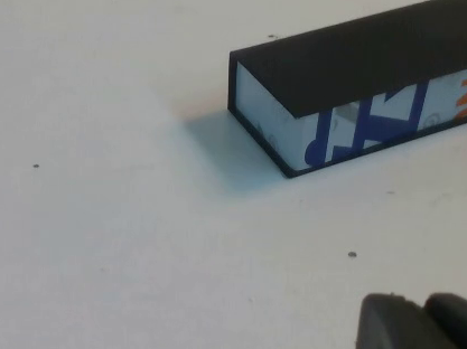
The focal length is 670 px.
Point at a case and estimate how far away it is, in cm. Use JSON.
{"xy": [380, 83], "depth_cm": 31.8}
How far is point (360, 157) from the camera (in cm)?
32.5
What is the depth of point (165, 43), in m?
0.417
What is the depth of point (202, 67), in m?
0.398
